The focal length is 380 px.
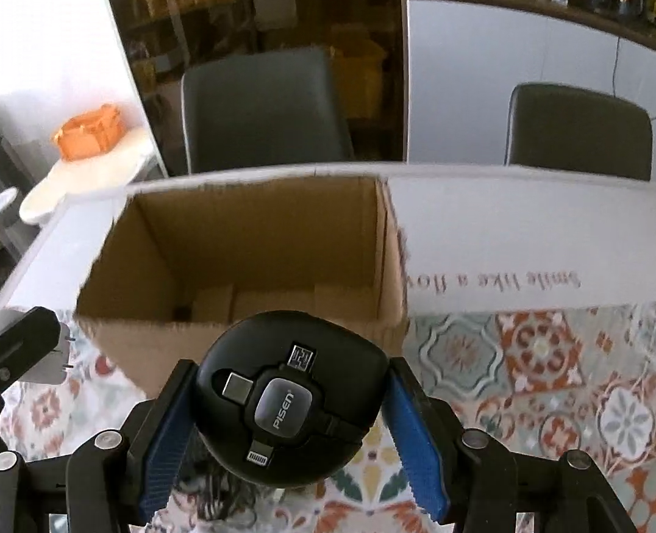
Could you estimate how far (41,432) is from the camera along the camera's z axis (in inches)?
11.90

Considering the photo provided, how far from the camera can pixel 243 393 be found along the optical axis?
0.093m

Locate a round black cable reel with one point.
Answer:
(291, 402)

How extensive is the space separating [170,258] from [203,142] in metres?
0.584

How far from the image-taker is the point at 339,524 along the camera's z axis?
25.4 centimetres

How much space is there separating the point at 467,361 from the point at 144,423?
0.336 m

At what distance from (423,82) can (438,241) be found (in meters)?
0.637

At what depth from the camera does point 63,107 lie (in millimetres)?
1345

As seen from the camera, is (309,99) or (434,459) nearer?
(434,459)

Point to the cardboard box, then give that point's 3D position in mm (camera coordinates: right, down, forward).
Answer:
(392, 241), at (45, -17, 259)

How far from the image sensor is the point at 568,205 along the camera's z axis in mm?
508

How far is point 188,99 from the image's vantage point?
2.649 feet

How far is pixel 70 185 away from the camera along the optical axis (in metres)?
1.177

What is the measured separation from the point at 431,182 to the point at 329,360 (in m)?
0.510

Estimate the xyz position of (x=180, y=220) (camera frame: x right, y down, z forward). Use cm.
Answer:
(-14.0, -4.5, 34.0)

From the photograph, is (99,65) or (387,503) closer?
(387,503)

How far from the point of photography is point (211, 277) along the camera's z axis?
1.319 ft

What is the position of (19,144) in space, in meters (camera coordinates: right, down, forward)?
(-1.656, -0.686, 1.455)

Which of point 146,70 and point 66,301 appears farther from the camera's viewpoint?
point 146,70
